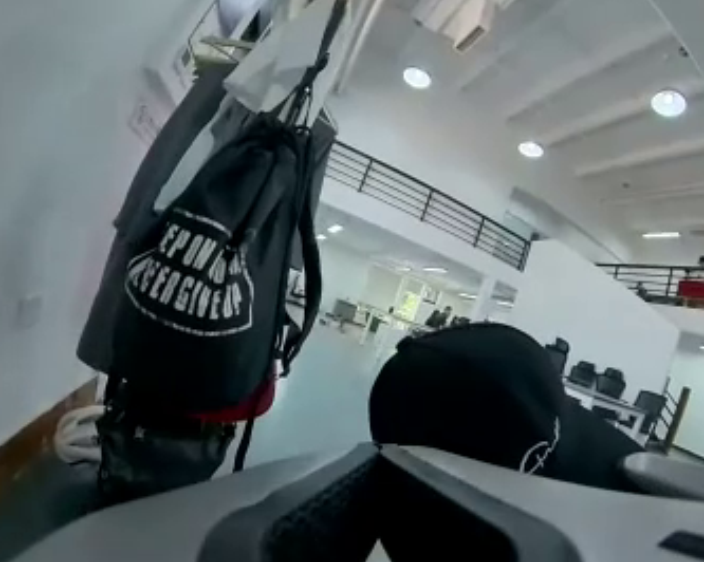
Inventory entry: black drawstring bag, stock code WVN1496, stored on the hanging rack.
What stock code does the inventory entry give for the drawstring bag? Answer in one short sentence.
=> The stock code given for the bag is WVN1496.
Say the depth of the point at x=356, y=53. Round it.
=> Approximately 530 cm.
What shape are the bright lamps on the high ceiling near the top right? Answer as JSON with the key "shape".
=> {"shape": "round"}
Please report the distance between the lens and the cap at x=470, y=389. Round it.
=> Approximately 19 cm.
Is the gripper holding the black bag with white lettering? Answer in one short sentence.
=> No, the bag is hanging up on the left, away from the gripper.
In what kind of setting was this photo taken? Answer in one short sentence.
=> It was taken indoors in a large, white-walled office-like space with desks and chairs.
